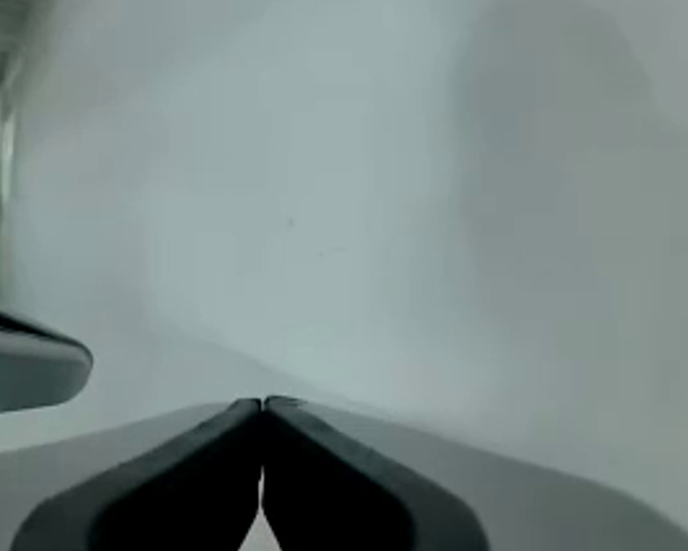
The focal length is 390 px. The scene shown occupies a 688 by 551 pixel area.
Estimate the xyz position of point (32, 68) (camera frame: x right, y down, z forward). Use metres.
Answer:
(-1.881, -1.206, 1.648)

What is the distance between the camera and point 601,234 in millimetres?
320

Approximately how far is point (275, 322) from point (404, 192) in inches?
10.29

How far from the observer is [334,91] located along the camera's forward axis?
18.08 inches

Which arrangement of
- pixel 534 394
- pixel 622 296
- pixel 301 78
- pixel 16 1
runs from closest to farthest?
pixel 622 296, pixel 534 394, pixel 301 78, pixel 16 1

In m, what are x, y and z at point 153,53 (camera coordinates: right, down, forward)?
(-0.438, -0.516, 0.735)

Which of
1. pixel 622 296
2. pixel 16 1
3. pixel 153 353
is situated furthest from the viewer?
pixel 16 1

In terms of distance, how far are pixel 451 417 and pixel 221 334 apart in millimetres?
388

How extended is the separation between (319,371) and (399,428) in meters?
0.125

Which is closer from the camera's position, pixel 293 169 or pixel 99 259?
pixel 293 169

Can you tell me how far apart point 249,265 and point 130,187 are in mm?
478

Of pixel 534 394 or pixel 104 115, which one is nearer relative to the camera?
pixel 534 394

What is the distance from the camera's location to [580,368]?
1.114 feet

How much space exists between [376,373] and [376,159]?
24.8cm

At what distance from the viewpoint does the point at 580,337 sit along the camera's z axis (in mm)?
338

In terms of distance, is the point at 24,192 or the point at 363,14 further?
the point at 24,192

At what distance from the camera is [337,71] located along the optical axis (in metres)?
0.453

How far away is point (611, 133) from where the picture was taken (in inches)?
11.89

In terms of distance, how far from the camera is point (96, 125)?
37.78 inches

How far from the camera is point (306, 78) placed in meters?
0.484

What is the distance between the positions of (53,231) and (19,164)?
1017 mm

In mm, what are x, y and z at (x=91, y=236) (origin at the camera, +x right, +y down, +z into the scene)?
(-740, -91, 991)

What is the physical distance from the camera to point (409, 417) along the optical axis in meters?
0.437
